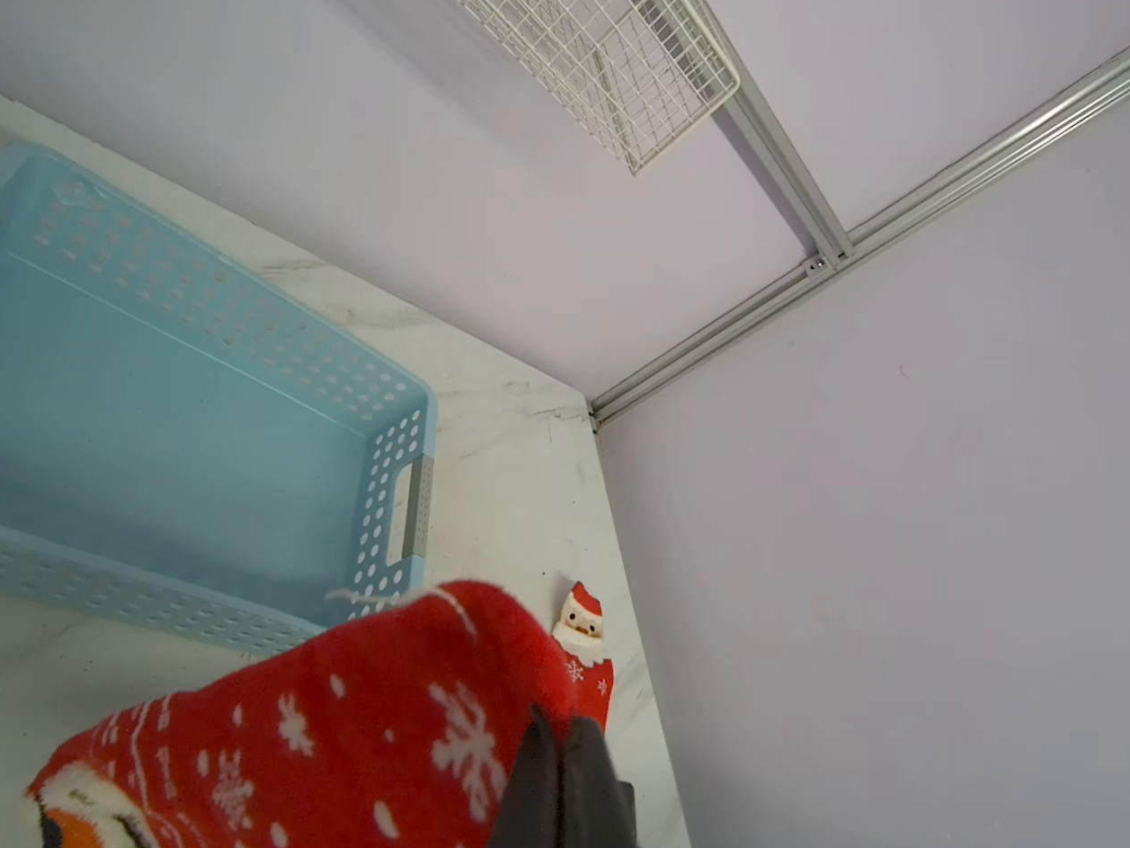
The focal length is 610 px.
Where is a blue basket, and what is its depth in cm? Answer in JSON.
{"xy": [74, 423], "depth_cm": 36.6}
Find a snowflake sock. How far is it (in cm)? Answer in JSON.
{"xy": [266, 816], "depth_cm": 13.2}
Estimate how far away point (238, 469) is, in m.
0.43
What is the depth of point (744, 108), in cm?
54.9
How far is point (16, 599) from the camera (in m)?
0.31
